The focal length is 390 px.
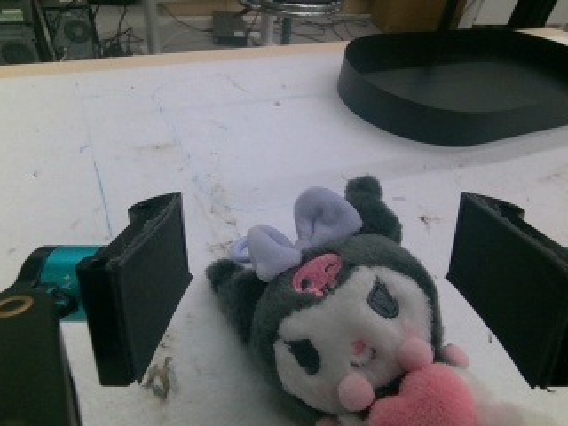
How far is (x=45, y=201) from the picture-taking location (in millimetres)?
213

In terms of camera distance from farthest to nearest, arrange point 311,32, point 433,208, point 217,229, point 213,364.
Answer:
point 311,32, point 433,208, point 217,229, point 213,364

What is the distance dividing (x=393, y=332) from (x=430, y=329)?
1.3 cm

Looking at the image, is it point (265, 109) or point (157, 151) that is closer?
point (157, 151)

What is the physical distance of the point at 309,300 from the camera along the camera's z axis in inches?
5.05

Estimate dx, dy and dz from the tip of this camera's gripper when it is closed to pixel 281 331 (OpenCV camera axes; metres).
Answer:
(-0.011, 0.032, 0.015)

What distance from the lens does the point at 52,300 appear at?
64 mm

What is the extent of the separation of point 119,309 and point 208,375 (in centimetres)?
9.5

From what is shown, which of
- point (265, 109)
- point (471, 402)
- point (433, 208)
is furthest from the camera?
point (265, 109)

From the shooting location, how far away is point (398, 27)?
2.48 metres

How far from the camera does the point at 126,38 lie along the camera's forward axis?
5.982ft

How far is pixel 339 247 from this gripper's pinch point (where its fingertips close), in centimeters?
2.9

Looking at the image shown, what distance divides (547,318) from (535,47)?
0.49 metres

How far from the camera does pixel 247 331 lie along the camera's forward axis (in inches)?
6.05

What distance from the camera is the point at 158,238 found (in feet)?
0.28

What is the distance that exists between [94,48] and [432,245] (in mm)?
1556

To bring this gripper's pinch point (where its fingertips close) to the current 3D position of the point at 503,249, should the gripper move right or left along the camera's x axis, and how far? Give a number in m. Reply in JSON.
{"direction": "right", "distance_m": 0.038}

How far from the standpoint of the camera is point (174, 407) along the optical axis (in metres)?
0.14

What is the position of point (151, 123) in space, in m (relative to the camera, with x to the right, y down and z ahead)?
(-0.096, -0.065, 0.280)

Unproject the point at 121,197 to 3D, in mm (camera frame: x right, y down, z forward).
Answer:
(-93, -9, 221)

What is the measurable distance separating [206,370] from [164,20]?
2.47m

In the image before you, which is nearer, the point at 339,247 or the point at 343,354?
the point at 343,354

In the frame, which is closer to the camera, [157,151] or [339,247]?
[339,247]

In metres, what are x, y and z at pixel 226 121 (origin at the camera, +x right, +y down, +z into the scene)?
(-0.043, -0.069, 0.292)

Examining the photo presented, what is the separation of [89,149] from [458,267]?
0.23 m

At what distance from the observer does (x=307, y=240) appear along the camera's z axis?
150 mm

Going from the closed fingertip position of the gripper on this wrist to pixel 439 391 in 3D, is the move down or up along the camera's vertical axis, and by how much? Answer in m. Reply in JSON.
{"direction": "down", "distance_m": 0.041}
